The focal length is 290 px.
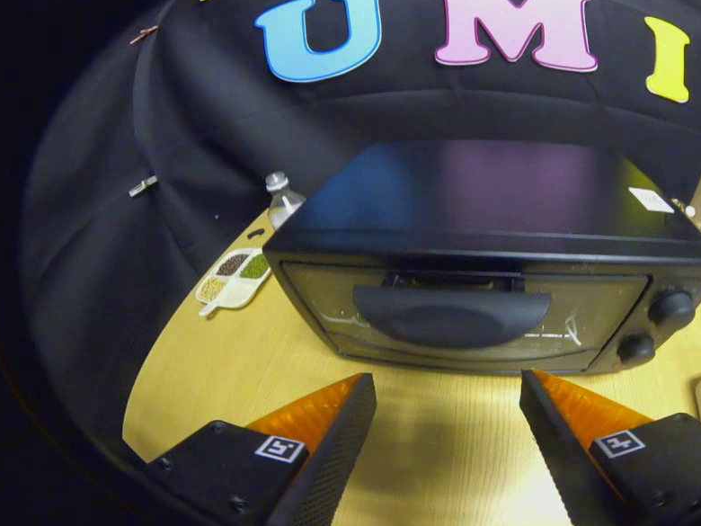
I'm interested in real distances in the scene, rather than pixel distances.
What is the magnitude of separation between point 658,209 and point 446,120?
22.73 inches

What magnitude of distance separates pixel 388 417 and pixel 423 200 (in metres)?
0.224

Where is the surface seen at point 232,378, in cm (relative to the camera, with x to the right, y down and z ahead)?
(-16.8, 16.7, 33.8)

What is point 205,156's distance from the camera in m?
0.807

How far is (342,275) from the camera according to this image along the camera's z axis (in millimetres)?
185

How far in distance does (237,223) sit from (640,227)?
1.016 metres

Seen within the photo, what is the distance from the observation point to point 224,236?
3.264ft

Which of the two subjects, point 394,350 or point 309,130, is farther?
point 309,130

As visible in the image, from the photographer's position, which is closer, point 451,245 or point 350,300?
point 451,245

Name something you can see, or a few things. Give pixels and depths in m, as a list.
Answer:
- toaster oven (490, 285): 0.145 m

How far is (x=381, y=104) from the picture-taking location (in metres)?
0.607

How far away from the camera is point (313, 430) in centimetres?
9.7

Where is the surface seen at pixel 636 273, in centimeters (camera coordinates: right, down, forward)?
(14.8, 0.7, 10.0)

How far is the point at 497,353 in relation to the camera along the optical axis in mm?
197

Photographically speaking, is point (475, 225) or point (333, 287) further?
point (333, 287)

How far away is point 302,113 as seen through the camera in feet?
2.206

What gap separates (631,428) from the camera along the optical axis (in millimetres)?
50

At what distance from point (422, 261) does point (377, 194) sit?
89 mm
